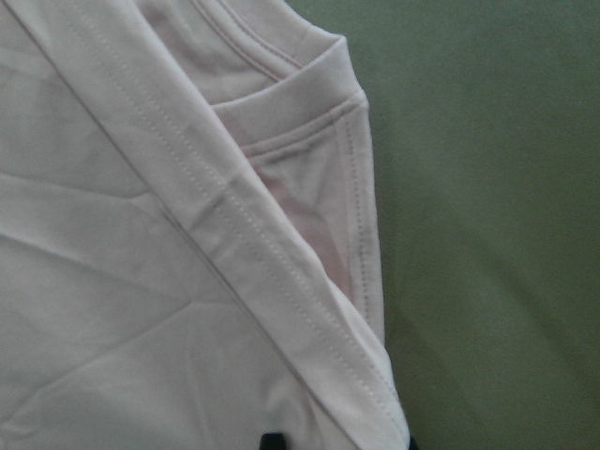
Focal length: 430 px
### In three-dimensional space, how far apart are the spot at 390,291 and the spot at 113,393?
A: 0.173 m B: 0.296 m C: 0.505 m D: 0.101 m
D

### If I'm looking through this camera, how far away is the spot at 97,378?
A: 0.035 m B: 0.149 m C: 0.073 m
B

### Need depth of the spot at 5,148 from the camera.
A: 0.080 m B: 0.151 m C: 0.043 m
B

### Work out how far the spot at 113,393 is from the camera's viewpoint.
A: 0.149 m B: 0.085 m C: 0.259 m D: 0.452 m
A

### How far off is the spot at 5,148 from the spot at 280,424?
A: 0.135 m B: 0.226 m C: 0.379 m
A

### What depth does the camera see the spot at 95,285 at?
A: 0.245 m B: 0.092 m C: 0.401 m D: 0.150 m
D

